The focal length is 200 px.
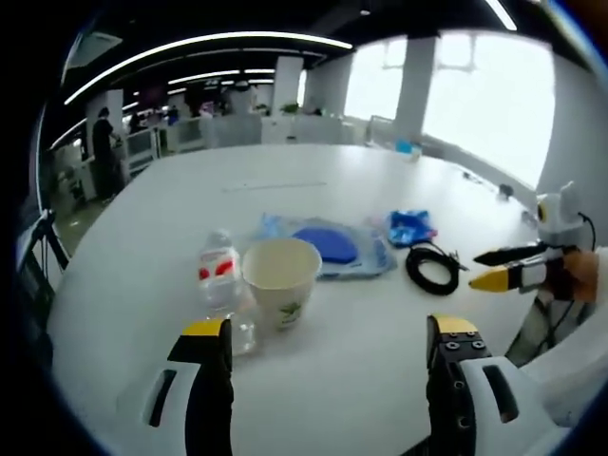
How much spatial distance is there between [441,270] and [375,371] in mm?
221

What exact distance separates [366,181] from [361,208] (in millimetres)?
195

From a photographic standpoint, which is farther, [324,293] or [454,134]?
[454,134]

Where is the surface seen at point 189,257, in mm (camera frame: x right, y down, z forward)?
(-211, 37, 264)

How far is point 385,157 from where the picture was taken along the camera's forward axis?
1.020 meters

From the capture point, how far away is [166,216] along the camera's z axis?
0.347 m

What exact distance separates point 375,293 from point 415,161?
107.2cm

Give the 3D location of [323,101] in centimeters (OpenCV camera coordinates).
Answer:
(-1.2, -339.7, 436.7)

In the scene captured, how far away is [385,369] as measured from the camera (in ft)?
0.558

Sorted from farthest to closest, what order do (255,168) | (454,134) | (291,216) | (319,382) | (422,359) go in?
1. (454,134)
2. (255,168)
3. (291,216)
4. (422,359)
5. (319,382)

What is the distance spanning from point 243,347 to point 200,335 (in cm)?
12.1

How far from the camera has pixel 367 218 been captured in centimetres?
42.1

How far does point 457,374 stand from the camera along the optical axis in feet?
0.162

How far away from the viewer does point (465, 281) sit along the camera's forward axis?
11.28 inches

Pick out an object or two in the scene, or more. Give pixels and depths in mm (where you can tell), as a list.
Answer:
- small blue plastic packet (410,228): 388 mm
- coiled black cable (433,268)
- red-and-white label (218,265): 193 mm
- large white round table (313,180): 572 mm

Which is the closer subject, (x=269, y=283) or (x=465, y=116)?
(x=269, y=283)

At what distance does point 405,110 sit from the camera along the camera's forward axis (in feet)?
7.980

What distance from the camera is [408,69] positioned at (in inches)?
82.01
